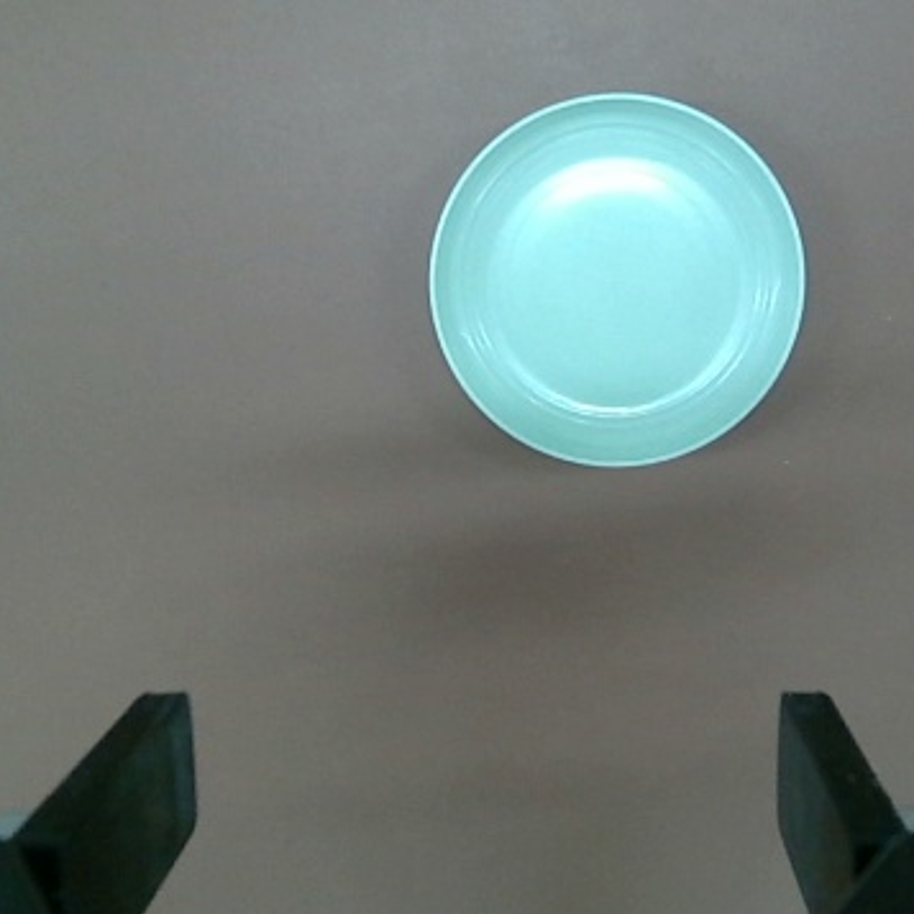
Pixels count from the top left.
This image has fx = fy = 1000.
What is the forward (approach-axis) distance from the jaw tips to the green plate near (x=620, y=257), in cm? 38.1
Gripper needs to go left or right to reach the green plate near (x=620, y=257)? right
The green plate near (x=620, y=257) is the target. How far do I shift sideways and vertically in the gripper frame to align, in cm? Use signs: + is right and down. 4.7, -7.3
